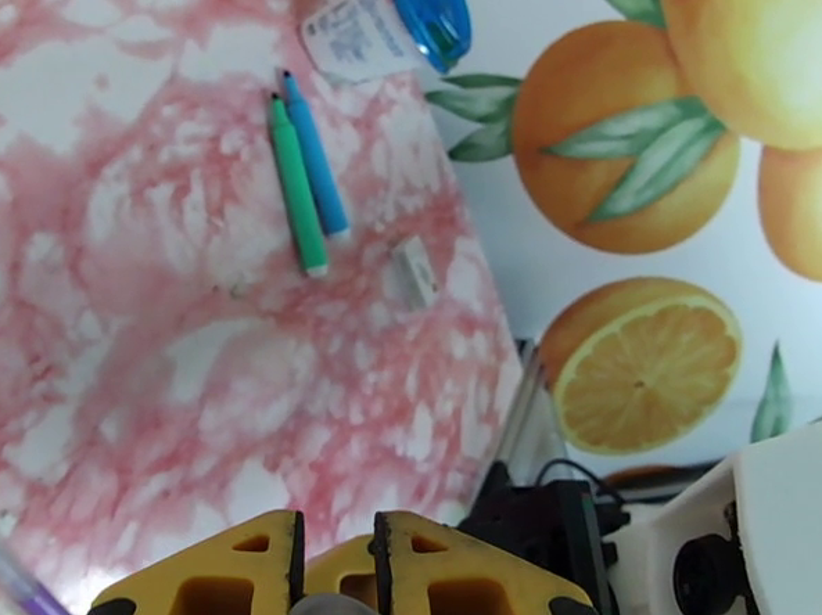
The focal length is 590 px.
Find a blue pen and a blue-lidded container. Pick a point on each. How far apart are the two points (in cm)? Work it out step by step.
Blue pen: at (327, 201), depth ~ 39.6 cm
Blue-lidded container: at (390, 25), depth ~ 38.7 cm
Gap in the image plane ~ 13.0 cm
Depth gap = 39.6 - 38.7 = 0.9 cm
Total distance = sqrt(gap in the image plane**2 + depth gap**2) = sqrt(13.0**2 + 0.9**2) = 13.0 cm
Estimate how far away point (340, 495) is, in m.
0.36
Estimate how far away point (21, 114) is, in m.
0.23
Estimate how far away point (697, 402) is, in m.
0.65
